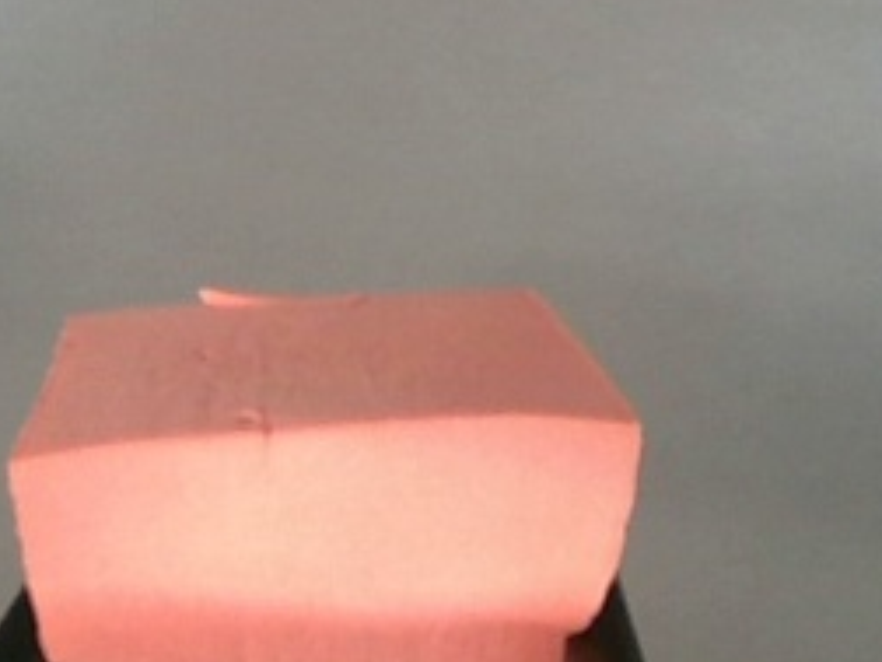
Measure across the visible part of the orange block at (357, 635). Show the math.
Actual size ≈ 5.2 cm
Edges: (43, 635), (565, 635)
Apparent size = 565 − 43 = 522 px
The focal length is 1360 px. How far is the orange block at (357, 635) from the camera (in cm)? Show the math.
Depth = focal length × actual size / apparent size = 1360 × 5.2 / 522 = 13.5 cm
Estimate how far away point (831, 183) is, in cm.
46.5
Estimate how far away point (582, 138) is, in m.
0.459
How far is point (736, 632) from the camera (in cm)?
47.2
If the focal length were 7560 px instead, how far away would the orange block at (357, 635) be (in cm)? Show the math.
Depth = focal length × actual size / apparent size = 7560 × 5.2 / 522 = 75.3 cm
